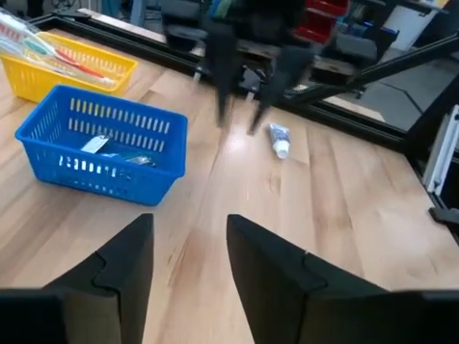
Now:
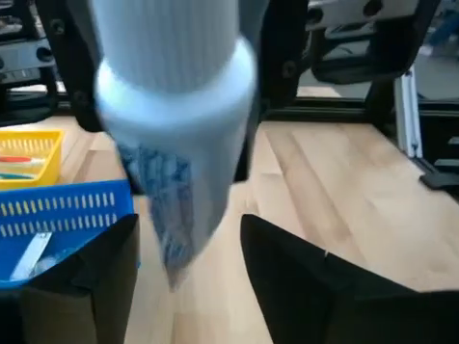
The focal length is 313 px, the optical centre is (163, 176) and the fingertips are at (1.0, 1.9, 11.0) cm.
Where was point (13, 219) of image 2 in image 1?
[82, 116]
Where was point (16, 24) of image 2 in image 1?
out of view
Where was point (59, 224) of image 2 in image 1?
[116, 134]
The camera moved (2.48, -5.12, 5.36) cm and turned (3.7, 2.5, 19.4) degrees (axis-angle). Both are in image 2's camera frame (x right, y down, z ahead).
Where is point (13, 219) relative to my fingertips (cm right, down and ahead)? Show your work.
Match in image 1: (82, 116)
Lens distortion: small
Without the rotation = (82, 116) rotated by (-3.7, -2.5, -19.4) degrees = (56, 168)
Parallax in y = 168 - 219 = -51 px
Pixels from centre = 168 - 176 = -8 px
Depth = (focal length * move down - pixels from centre * move ahead) / parallax = (313 * (-5.12) - (-8) * 5.36) / (-51) = (-1602.56 - (-42.88)) / (-51) = -1559.68 / (-51) = 30.6 cm
Right of the camera = (x - centre x) * depth / focal length = (13 - 163) * 30.6 / 313 = -14.7 cm
Down from the camera = (y - centre y) * depth / focal length = (219 - 176) * 30.6 / 313 = 4.2 cm
Offset = (right, down, depth) - fingertips = (-14.7, 4.2, 30.6) - (1.0, 1.9, 11.0) = (-15.7, 2.3, 19.6) cm
Would closing now pinch that exact spot? no
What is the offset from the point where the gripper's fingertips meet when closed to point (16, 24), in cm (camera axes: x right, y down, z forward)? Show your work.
Match in image 1: out of view, so can't triangulate
Depth: about 12.3 cm
Right of the camera = (x - centre x) * depth / focal length = (16 - 163) * 12.3 / 313 = -5.8 cm
Down from the camera = (y - centre y) * depth / focal length = (24 - 176) * 12.3 / 313 = -6.0 cm
Offset = (right, down, depth) - fingertips = (-5.8, -6.0, 12.3) - (1.0, 1.9, 11.0) = (-6.8, -7.9, 1.3) cm
Would closing now pinch that exact spot? no
